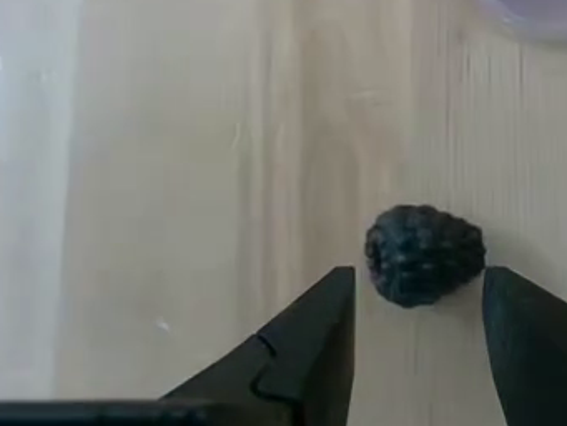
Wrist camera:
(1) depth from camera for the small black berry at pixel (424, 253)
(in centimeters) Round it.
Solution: 12
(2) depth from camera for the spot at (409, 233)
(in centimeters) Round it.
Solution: 12
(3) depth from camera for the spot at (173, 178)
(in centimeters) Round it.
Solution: 14
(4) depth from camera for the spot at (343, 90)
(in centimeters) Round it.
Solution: 14
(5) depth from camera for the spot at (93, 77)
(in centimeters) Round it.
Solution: 15
